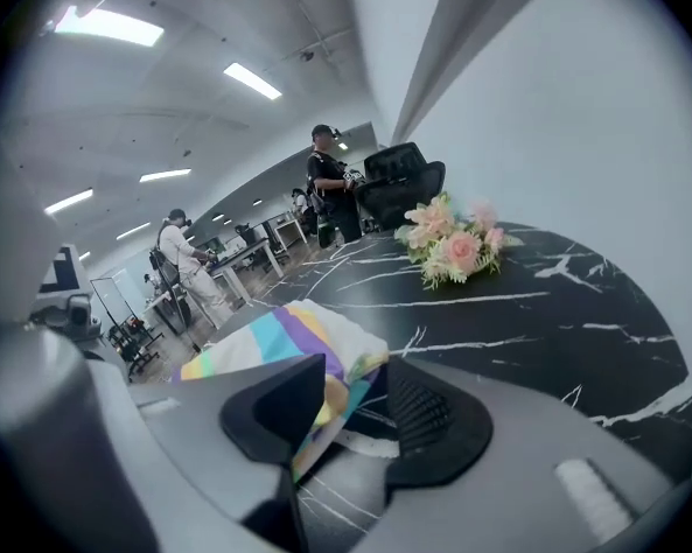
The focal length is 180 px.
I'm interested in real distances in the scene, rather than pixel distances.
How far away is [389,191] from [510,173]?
611 mm

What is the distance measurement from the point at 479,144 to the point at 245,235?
13.641 feet

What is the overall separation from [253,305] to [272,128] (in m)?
4.580

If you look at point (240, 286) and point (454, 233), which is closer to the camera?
point (454, 233)

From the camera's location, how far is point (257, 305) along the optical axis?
44.6 centimetres

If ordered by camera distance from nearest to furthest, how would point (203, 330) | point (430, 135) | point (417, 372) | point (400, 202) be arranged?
point (417, 372), point (400, 202), point (430, 135), point (203, 330)

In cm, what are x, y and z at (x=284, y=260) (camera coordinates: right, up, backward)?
(-141.7, 35.4, -392.3)

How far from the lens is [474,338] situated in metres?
0.149

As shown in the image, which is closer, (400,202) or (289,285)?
(289,285)

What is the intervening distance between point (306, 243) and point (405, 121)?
3.659m

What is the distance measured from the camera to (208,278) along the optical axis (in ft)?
5.230

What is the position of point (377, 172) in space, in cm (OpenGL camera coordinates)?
(16.4, 56.4, -84.9)

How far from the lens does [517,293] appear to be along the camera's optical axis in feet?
0.530

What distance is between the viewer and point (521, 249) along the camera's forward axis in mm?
216

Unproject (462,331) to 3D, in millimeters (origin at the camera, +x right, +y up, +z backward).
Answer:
(125, -61, -163)

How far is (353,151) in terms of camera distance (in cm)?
392.0

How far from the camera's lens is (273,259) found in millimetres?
2373

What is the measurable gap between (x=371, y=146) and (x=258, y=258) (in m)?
3.984

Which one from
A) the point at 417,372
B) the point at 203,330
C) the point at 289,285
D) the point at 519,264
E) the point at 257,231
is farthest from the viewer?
the point at 257,231

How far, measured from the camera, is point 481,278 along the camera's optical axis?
212mm

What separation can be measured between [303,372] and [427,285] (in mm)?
229

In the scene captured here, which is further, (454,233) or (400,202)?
(400,202)

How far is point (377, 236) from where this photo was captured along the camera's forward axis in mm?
555
